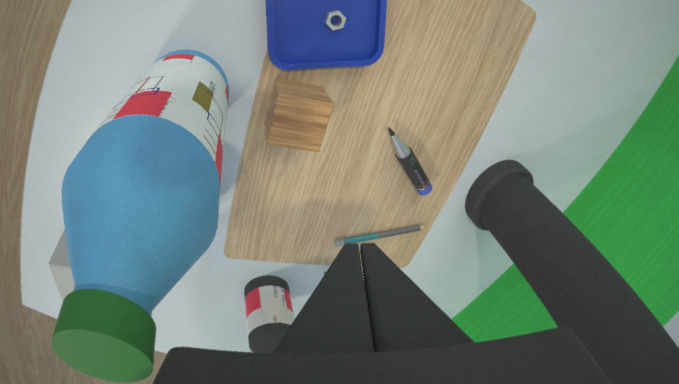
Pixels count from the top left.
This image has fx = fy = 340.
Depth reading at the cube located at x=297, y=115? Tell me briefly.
The camera is 224 millimetres from the cube located at x=297, y=115.
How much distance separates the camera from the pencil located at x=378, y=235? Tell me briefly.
It's 358 millimetres away.
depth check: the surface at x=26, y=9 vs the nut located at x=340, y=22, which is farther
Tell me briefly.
Probably the surface at x=26, y=9.
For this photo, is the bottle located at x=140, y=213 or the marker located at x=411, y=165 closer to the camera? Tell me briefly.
It looks like the bottle is nearer.
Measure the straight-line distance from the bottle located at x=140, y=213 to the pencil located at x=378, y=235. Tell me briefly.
Looks like 287 millimetres.
